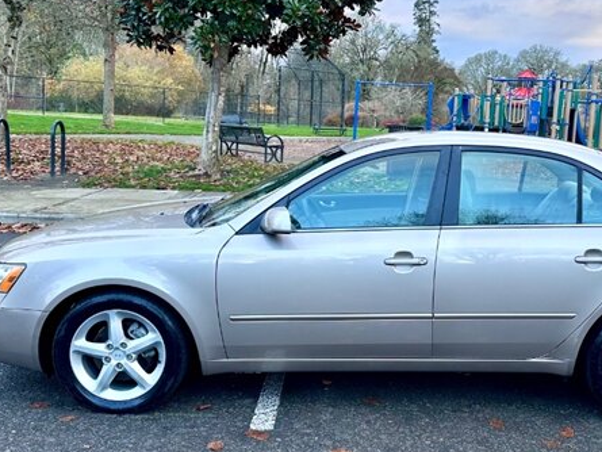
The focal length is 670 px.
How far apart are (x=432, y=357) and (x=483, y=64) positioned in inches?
2097

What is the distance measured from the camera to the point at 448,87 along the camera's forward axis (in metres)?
43.6

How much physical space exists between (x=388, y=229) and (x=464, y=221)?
0.41 meters

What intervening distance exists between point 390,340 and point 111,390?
4.90 ft

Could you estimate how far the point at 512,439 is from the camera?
3333 millimetres

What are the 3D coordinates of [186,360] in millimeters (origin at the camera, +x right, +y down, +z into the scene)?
(-582, 695, 3626)

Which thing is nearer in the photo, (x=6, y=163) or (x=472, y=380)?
(x=472, y=380)

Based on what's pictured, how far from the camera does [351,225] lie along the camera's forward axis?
11.6 ft

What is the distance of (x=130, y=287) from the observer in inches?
142

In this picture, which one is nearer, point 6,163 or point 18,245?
point 18,245

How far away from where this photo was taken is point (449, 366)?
353 centimetres

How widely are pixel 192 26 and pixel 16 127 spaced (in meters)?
13.0

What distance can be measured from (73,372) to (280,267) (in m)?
1.23

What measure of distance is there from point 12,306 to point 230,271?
1144 millimetres

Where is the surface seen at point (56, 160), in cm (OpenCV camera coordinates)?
(-486, -135, 1424)

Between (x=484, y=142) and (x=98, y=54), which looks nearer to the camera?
(x=484, y=142)

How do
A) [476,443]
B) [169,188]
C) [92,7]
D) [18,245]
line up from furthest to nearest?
1. [92,7]
2. [169,188]
3. [18,245]
4. [476,443]

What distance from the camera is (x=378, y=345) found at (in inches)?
138

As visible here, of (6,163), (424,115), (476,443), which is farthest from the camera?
(424,115)

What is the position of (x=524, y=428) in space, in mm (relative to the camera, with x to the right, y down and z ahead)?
(1177, 1067, 3436)

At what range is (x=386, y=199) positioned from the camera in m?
3.67

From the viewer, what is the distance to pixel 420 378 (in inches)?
163

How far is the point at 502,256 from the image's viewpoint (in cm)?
334
